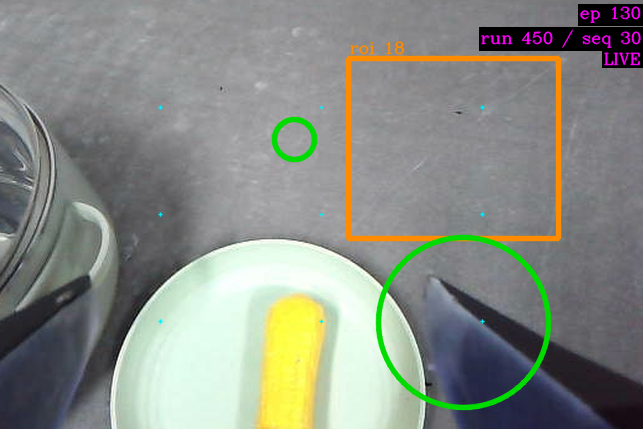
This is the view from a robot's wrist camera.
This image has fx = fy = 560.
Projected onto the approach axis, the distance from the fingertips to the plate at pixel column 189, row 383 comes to 19.2 centimeters.
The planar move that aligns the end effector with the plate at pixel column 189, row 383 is 4.8 centimeters left and 19.5 centimeters down.
